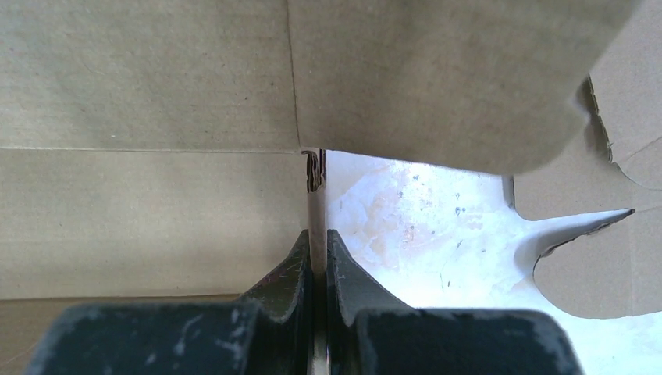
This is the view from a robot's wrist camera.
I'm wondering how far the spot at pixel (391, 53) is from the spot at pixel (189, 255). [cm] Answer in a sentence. The vector from the spot at pixel (189, 255) to the spot at pixel (391, 53) has a length of 12.5 cm.
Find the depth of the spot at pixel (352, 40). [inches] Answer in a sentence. Relative to the camera, the spot at pixel (352, 40) sits at a depth of 4.5 in.
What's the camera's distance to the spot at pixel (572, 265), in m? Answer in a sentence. Relative to the camera, the spot at pixel (572, 265) sits at a depth of 0.160 m.
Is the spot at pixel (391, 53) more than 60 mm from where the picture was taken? yes
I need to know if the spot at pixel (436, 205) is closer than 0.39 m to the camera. yes
